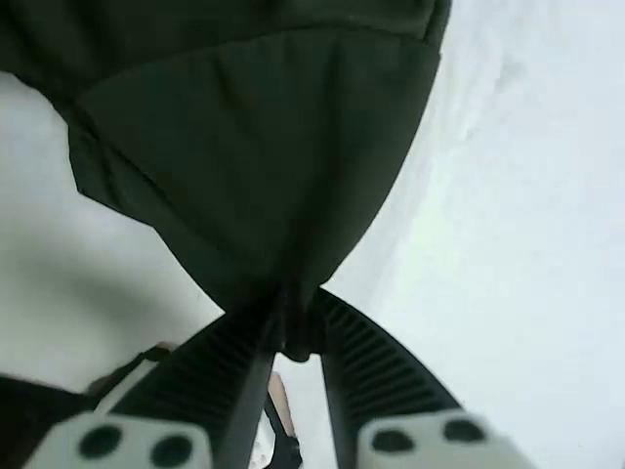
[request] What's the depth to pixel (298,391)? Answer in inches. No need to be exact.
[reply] Somewhere near 10 in.
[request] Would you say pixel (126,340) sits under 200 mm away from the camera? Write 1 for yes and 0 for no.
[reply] 0
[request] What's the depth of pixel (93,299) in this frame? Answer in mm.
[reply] It's 240 mm away.
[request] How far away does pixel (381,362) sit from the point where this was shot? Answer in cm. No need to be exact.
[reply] That's 10 cm.
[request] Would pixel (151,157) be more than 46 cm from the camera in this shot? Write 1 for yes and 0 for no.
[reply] 0
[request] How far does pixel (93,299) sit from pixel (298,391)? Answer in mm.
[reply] About 127 mm, straight-line.
